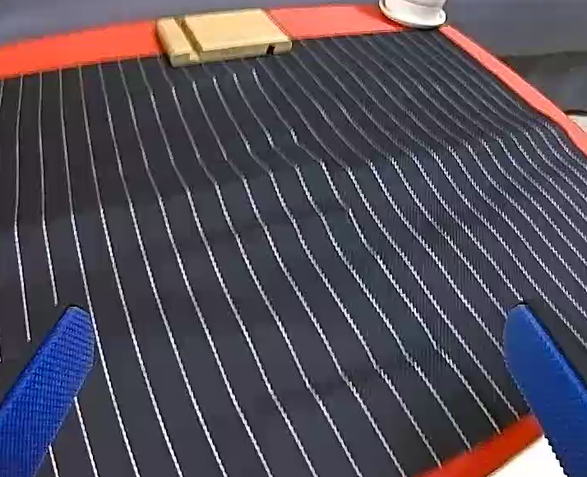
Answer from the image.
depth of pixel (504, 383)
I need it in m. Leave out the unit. 0.275
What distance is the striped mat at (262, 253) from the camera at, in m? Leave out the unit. 0.321
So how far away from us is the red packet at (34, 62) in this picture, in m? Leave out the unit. red packet not visible
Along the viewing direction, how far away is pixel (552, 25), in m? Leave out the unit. 1.006
